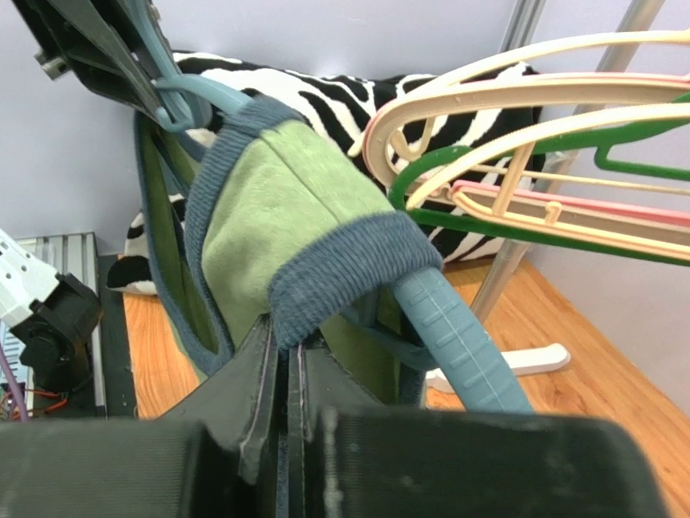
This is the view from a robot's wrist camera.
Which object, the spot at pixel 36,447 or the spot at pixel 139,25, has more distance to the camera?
the spot at pixel 139,25
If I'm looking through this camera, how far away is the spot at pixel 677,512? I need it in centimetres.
63.5 centimetres
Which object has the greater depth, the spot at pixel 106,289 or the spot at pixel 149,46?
the spot at pixel 106,289
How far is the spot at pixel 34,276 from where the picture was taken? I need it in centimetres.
50.4 centimetres
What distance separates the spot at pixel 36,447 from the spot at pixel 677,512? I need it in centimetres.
77.7 centimetres
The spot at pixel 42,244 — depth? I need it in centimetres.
80.2 centimetres
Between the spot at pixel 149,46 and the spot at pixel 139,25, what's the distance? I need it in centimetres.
1.2 centimetres
